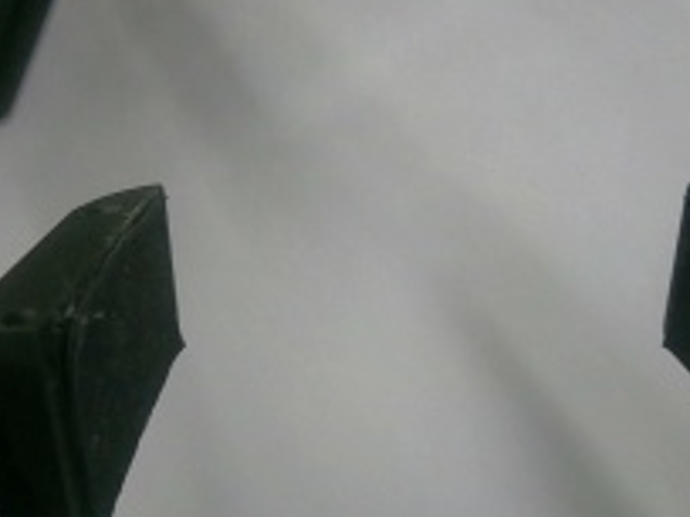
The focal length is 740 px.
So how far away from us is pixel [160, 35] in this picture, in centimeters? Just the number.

25.1

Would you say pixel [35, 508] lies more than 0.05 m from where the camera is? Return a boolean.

true

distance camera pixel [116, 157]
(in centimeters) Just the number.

22.9

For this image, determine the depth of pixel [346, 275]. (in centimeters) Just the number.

18.8

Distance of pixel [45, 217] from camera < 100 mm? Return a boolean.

false

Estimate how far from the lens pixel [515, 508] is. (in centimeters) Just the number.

15.1

